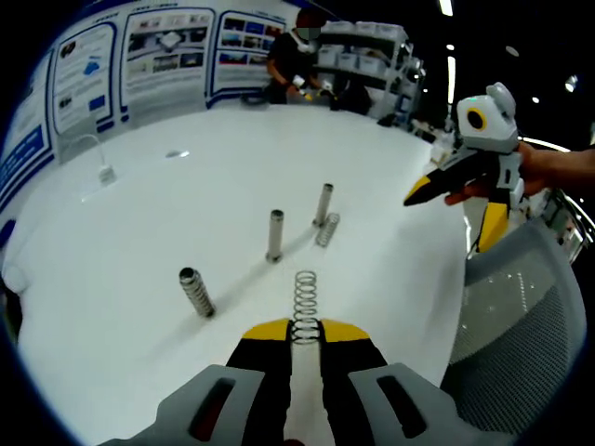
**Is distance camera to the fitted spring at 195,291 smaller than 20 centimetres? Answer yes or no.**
yes

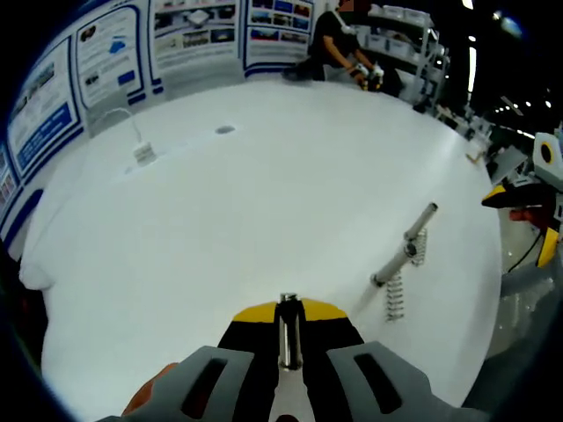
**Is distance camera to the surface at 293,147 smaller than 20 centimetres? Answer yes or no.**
no

